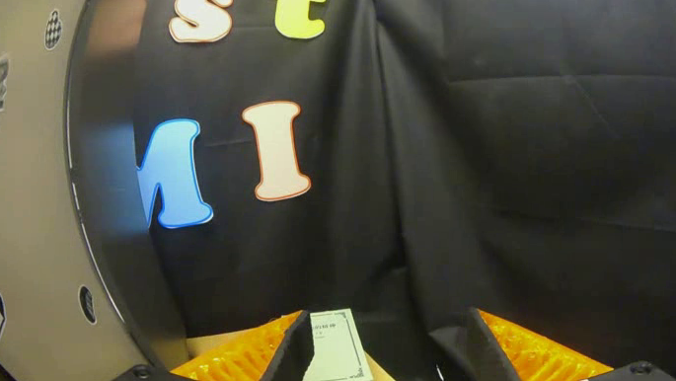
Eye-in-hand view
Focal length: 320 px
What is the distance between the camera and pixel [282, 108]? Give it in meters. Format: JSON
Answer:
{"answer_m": 0.863}
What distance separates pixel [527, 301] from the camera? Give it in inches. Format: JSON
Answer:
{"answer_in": 25.2}
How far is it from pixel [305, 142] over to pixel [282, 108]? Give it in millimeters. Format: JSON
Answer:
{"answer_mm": 131}
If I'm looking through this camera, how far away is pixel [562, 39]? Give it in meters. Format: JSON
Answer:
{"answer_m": 0.486}
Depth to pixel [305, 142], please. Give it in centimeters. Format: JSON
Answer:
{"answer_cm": 89.9}
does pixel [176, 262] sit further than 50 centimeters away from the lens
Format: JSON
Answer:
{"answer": true}
